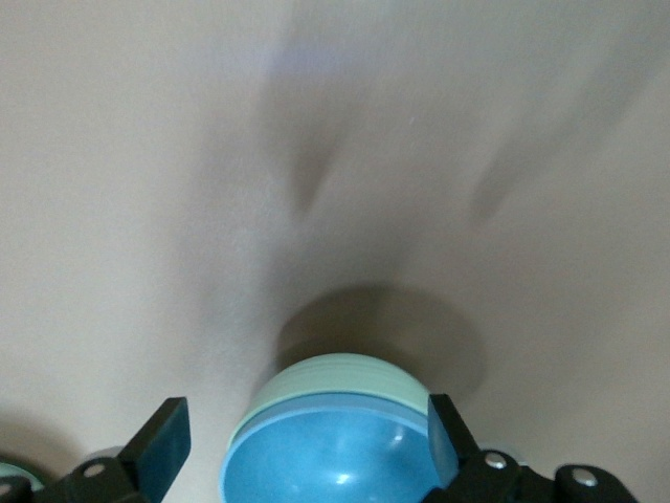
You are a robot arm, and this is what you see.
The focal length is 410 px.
so is the blue bowl at [335, 461] left of the tool tip or what
Write 1 for yes and 0 for no.
Answer:
0
Q: how far are the fingertips from the green bowl at [340, 383]? (Unit: inches)
Answer:
Approximately 1.5 in.
After going 5 in forward, am I still short of the blue bowl at [335, 461]? Write 1 for yes and 0 for no.
Answer:
0
